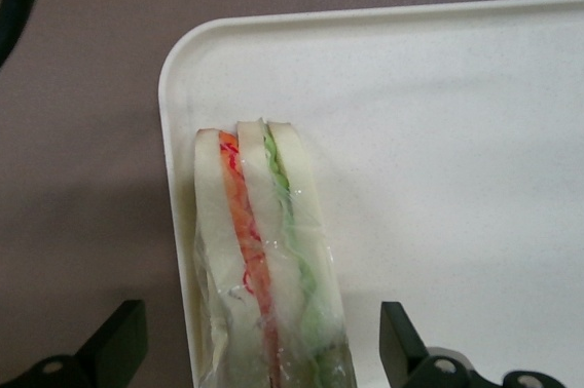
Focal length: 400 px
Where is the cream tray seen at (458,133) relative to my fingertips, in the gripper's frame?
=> right 0.093 m, up 0.069 m and forward 0.046 m
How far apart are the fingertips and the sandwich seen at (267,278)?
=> 0.027 m
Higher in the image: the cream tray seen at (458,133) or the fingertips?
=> the cream tray seen at (458,133)
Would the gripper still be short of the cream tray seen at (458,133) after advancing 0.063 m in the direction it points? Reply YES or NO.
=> NO
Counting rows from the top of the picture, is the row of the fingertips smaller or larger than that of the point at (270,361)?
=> smaller
